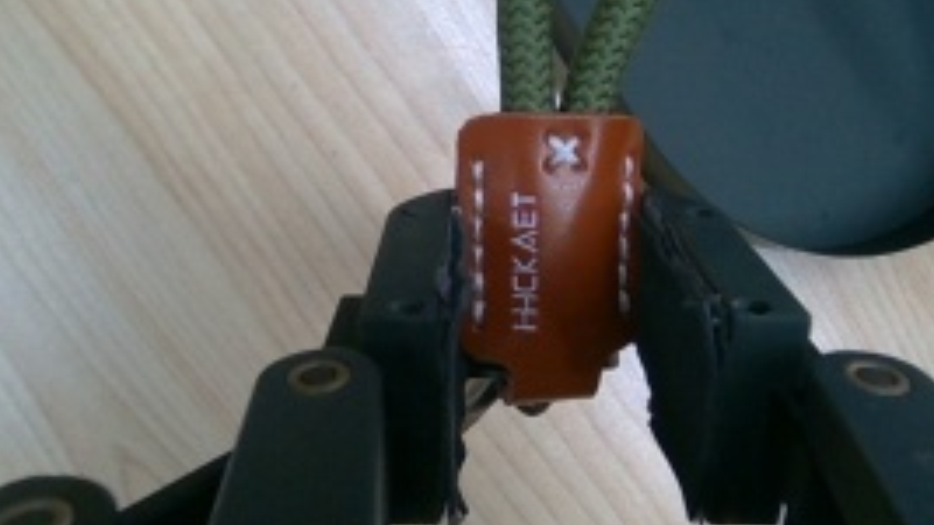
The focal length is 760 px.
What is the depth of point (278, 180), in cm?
23.4
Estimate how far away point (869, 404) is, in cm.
6.5
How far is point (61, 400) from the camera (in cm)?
22.6
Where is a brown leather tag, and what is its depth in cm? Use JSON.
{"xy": [550, 187], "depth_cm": 9.2}
